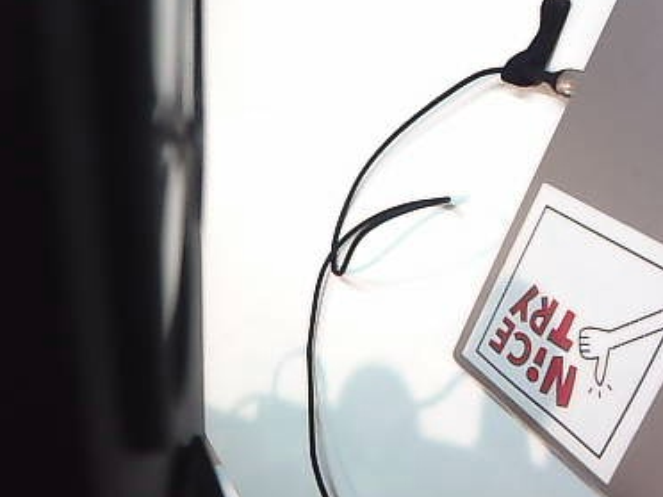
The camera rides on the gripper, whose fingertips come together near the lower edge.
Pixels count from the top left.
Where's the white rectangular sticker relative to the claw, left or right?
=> right
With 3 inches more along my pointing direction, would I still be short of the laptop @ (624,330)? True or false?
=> true
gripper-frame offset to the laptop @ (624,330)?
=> right: 6.4 inches, down: 5.6 inches, forward: 7.0 inches
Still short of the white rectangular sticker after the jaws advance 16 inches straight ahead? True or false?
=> false
